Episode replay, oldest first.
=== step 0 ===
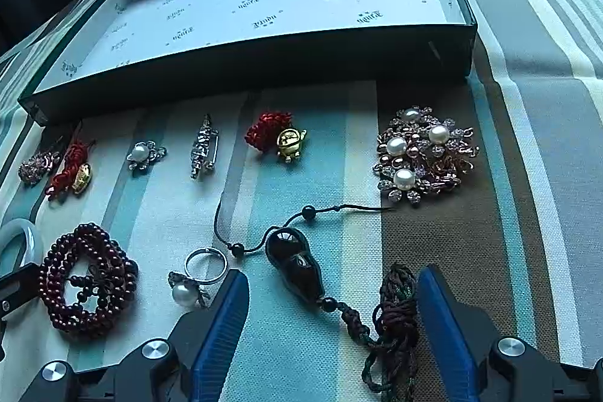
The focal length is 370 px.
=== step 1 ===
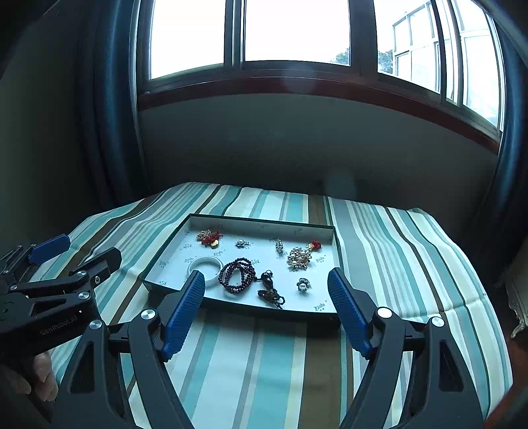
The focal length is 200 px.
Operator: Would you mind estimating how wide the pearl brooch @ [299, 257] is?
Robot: About 1.6 in across.
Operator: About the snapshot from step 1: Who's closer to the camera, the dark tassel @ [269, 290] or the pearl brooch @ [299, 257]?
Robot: The dark tassel is nearer the lens.
